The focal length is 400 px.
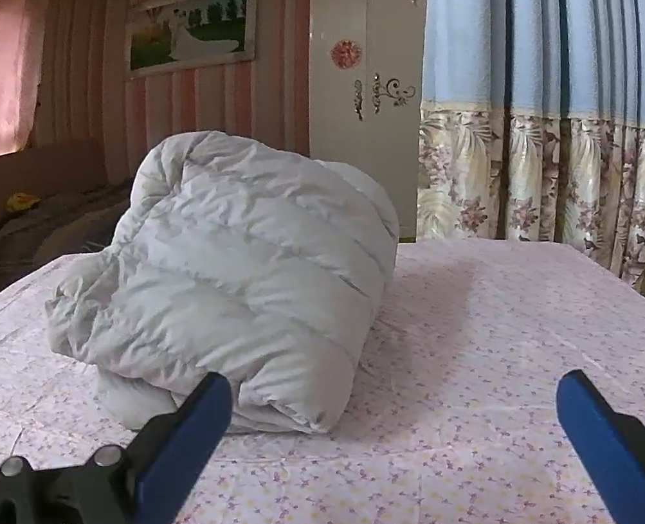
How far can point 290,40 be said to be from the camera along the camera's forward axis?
9.306 ft

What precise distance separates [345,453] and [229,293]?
12.4cm

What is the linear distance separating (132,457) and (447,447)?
217 millimetres

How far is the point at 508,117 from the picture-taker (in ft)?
1.921

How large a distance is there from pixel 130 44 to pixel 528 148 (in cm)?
363.0

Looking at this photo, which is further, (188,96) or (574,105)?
(188,96)

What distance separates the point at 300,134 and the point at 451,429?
311.0 cm

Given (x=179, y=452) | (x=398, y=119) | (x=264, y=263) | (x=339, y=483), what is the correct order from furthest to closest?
(x=398, y=119) → (x=264, y=263) → (x=339, y=483) → (x=179, y=452)

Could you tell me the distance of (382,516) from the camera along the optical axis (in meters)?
0.178

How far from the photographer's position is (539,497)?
181 mm

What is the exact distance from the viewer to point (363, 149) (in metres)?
2.594

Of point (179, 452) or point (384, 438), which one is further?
point (384, 438)

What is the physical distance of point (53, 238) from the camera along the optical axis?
5.502ft

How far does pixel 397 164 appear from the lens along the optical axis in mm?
2599

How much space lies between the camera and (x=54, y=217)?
200.2 cm

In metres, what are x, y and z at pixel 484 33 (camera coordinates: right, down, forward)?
(0.247, -0.373, 0.525)

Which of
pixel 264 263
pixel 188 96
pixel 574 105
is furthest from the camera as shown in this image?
pixel 188 96

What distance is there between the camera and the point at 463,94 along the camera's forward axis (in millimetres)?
557

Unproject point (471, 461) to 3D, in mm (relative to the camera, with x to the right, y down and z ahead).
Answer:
(90, 130, 218)

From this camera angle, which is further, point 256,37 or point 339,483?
point 256,37

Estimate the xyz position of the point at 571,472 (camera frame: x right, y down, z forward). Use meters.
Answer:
(0.156, 0.141, 0.194)

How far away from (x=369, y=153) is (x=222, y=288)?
8.183ft

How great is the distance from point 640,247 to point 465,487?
0.664 meters
